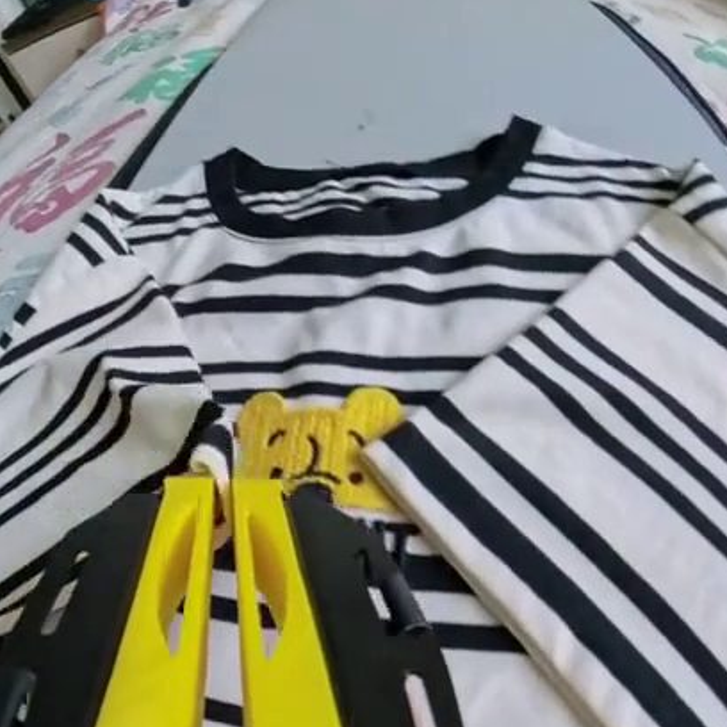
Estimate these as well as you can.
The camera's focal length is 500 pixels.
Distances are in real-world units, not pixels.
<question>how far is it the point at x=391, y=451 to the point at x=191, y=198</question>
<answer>29.3 cm</answer>
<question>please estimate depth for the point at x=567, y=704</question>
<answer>16.5 cm</answer>
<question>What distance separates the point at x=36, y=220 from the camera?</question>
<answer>51.4 cm</answer>
